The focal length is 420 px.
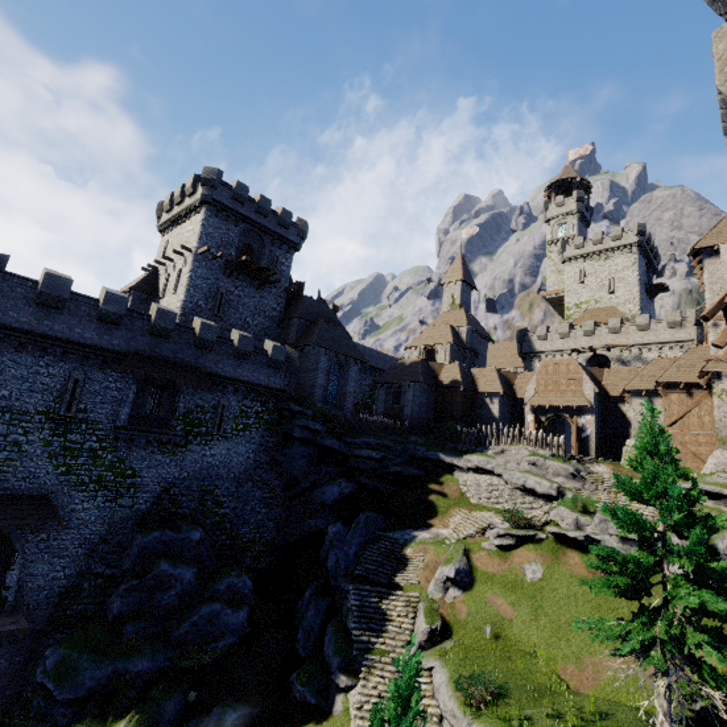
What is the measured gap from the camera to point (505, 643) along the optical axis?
20767 millimetres

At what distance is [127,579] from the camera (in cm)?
2436

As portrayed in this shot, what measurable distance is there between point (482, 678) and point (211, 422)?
22591 millimetres

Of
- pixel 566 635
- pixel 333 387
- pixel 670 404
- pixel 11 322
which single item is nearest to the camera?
pixel 566 635

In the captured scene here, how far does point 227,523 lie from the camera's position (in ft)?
101

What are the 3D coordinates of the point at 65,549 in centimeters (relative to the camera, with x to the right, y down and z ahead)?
(-1666, 1033, 2467)

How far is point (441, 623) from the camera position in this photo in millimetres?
22969

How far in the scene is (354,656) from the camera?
71.1 ft

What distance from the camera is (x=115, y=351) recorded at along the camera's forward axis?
2645 centimetres

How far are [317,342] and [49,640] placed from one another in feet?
82.8

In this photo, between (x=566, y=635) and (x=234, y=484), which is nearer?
(x=566, y=635)

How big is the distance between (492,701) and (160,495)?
22132mm

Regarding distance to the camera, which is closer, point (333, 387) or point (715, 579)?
point (715, 579)

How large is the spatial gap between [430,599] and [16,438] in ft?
79.3

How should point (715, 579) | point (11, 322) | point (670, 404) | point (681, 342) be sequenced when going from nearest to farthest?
point (715, 579) → point (11, 322) → point (670, 404) → point (681, 342)

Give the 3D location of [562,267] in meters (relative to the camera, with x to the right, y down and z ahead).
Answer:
(31.79, -15.51, 65.69)

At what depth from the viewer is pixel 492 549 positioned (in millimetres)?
26245

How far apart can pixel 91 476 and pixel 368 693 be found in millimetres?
19156

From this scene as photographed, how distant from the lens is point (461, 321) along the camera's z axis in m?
53.2

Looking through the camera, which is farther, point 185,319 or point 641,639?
point 185,319

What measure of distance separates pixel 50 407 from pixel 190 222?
2132 cm

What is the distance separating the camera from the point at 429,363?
157 ft

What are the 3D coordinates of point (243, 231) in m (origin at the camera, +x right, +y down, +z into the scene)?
(-11.41, -12.69, 40.16)
